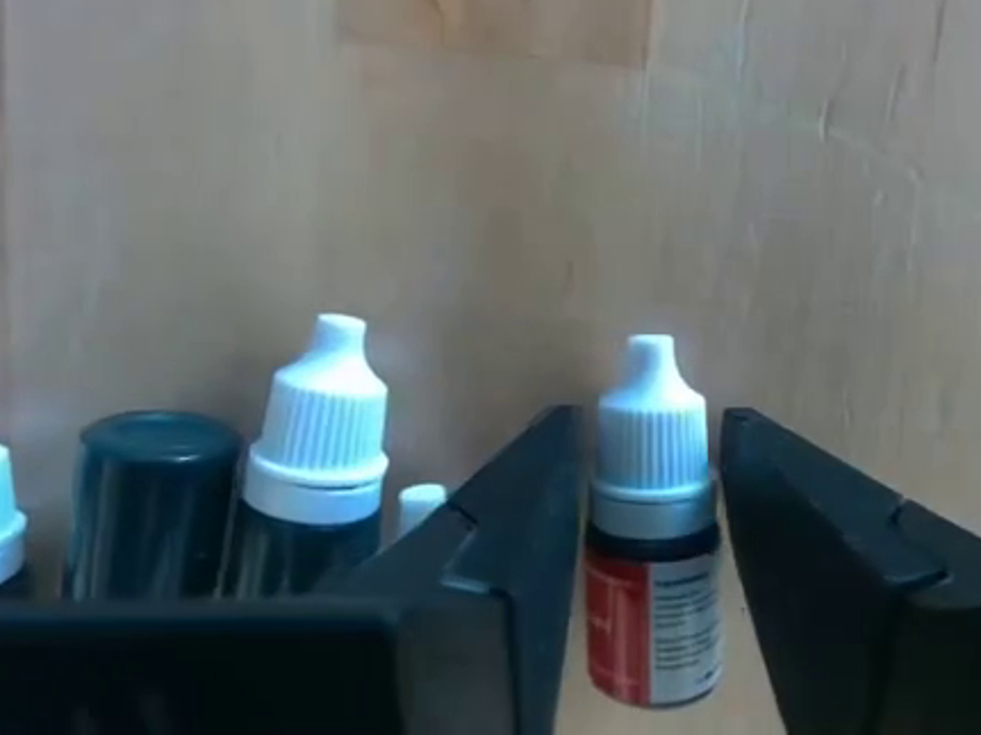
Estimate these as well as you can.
[request] If the camera stays put, does the white cap located at (317,458) need to go right or left to end up horizontally centred?
[reply] right
[request] In this gripper camera view, is the white cap located at (317,458) too wide to fit between fingers that open to 1 in? Answer yes or no.
[reply] No.
[request] Assuming the camera doesn't move, which way should the dark bottle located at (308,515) be pushed sideways so it sits in the horizontal centre of the image?
[reply] right
